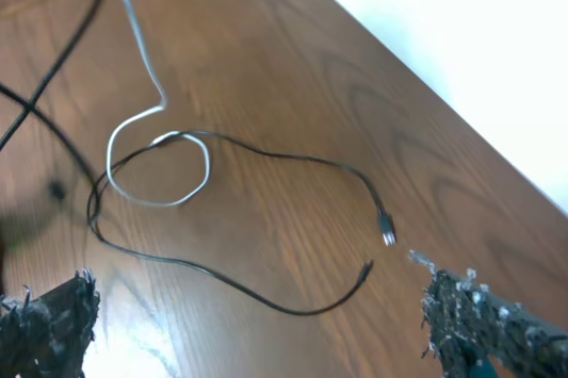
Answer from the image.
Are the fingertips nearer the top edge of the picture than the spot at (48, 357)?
Yes.
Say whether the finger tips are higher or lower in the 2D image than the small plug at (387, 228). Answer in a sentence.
The finger tips are lower in the 2D image.
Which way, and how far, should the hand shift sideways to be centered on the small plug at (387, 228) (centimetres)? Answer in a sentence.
Lining my fingers up with the small plug at (387, 228) takes a sideways move of 18.0 cm to the right.
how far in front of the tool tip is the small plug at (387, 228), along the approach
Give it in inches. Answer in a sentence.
The along-axis distance from the fingertips to the small plug at (387, 228) works out to 13.0 in.
